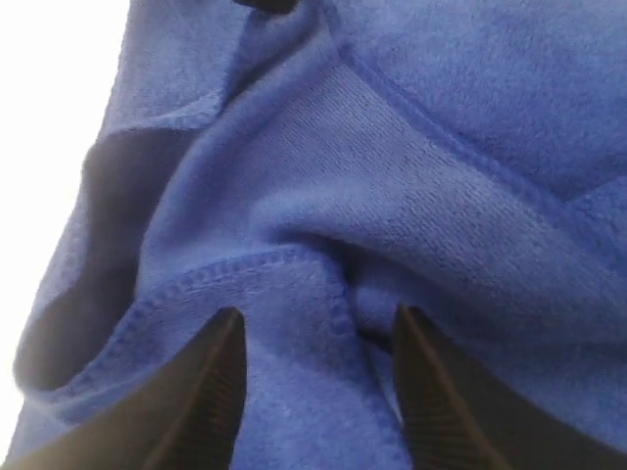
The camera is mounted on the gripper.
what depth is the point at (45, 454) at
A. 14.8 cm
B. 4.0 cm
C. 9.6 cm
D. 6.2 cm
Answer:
D. 6.2 cm
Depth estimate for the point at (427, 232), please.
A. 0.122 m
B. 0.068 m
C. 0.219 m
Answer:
A. 0.122 m
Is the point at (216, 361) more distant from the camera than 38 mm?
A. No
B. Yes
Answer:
B. Yes
